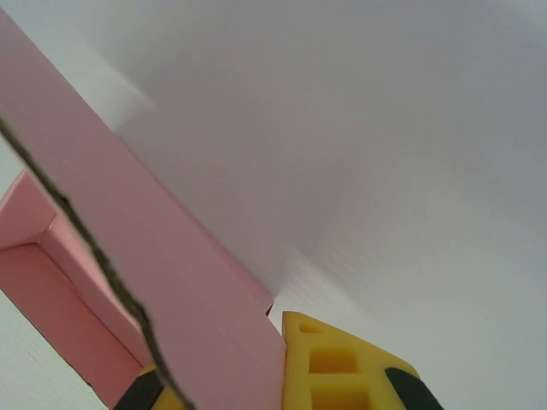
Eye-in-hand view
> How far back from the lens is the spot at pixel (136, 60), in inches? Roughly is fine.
It's about 8 inches away.
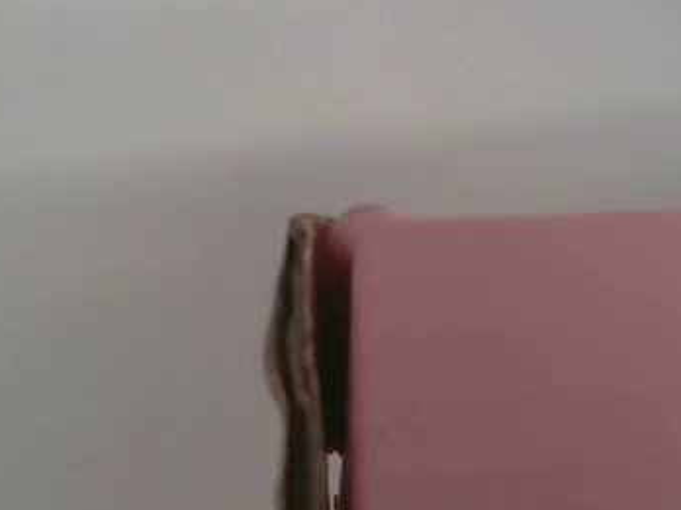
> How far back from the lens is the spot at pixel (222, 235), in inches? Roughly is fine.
It's about 9 inches away.
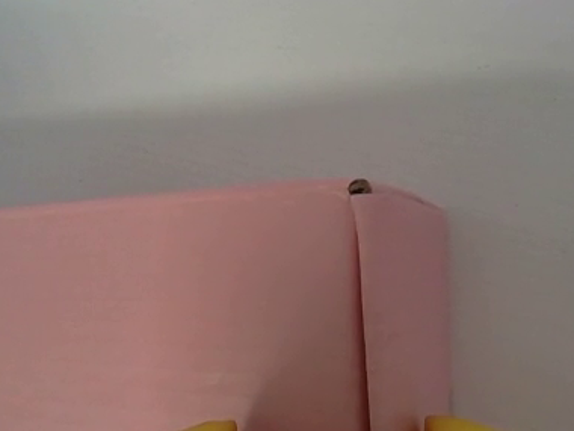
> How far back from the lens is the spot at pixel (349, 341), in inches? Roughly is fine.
It's about 3 inches away.
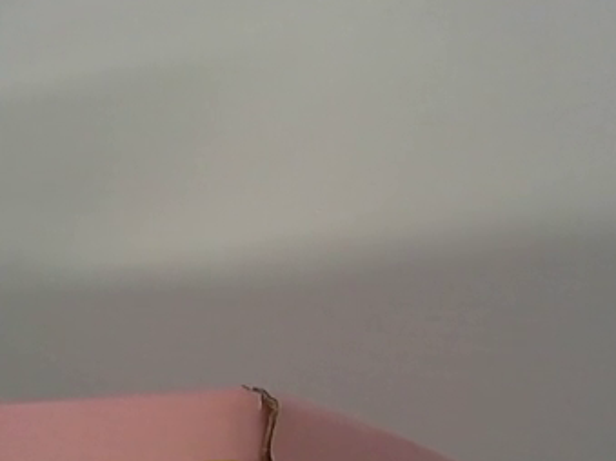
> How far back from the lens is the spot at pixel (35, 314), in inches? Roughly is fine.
It's about 11 inches away.
